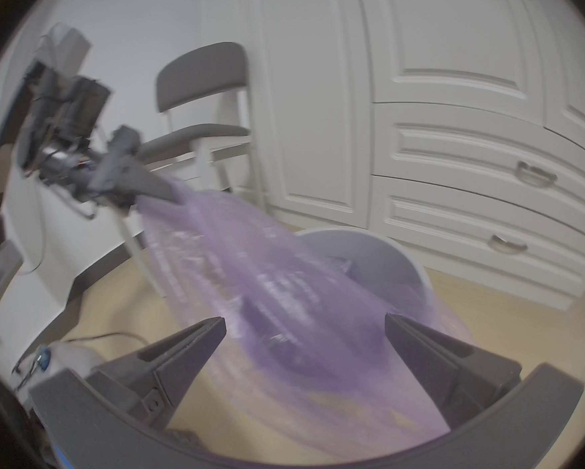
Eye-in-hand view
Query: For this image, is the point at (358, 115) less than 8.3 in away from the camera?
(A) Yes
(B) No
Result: (B) No
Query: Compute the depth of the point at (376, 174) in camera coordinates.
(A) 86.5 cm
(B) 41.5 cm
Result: (B) 41.5 cm
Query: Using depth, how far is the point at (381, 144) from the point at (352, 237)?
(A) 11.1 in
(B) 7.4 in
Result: (A) 11.1 in
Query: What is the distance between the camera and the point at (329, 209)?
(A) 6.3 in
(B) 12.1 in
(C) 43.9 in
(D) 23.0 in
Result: (D) 23.0 in
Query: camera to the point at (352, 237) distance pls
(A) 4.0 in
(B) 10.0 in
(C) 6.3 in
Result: (B) 10.0 in
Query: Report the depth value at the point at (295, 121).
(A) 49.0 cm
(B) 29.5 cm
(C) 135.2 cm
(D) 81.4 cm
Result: (A) 49.0 cm
